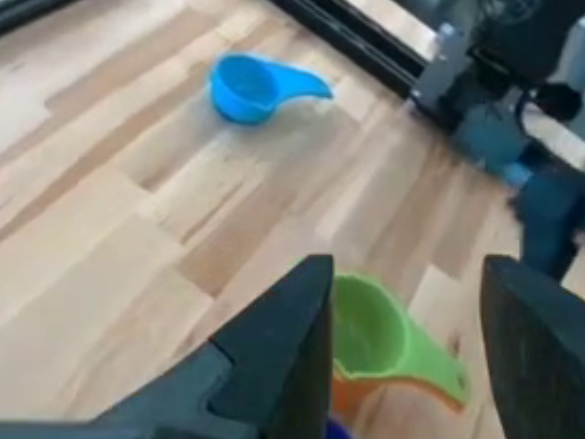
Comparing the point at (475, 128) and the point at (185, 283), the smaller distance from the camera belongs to the point at (185, 283).
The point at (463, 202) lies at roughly 715 millimetres from the camera.
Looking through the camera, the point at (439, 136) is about 767 millimetres away.
